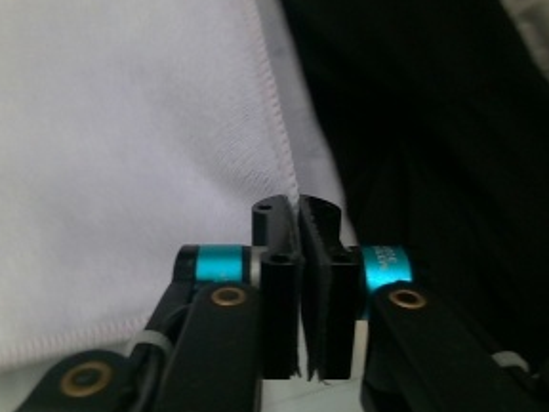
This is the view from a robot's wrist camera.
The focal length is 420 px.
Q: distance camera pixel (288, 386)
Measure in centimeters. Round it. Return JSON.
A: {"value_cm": 16}
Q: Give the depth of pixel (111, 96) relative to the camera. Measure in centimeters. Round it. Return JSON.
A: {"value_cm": 17}
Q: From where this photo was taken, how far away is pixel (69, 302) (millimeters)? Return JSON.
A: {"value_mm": 158}
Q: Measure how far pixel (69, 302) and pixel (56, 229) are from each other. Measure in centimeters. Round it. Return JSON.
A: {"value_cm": 3}
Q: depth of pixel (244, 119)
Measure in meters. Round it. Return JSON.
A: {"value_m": 0.17}
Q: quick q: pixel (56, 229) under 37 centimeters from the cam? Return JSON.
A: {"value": true}
